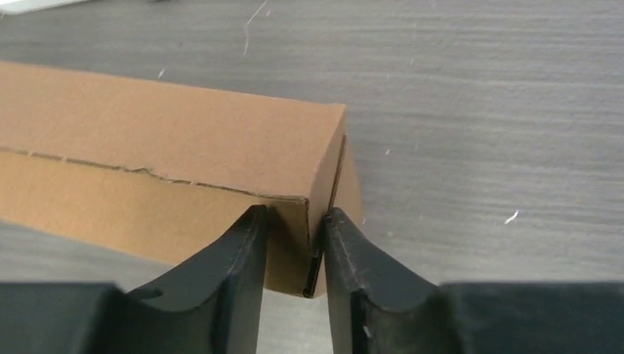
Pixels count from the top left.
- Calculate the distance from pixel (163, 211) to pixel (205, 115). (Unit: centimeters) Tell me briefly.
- The distance of pixel (163, 211) from pixel (205, 115) is about 3.9 cm.
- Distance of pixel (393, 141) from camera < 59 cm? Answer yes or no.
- Yes.
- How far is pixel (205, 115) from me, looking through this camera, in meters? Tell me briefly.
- Pixel (205, 115) has a depth from the camera of 0.161 m.
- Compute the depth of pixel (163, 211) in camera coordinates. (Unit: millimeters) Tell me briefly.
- Pixel (163, 211) has a depth from the camera of 150 mm.
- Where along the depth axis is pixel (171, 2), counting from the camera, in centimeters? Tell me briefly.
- The range from the camera to pixel (171, 2) is 39.6 cm.
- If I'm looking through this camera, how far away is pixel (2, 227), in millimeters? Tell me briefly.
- Measured from the camera, pixel (2, 227) is 369 mm away.
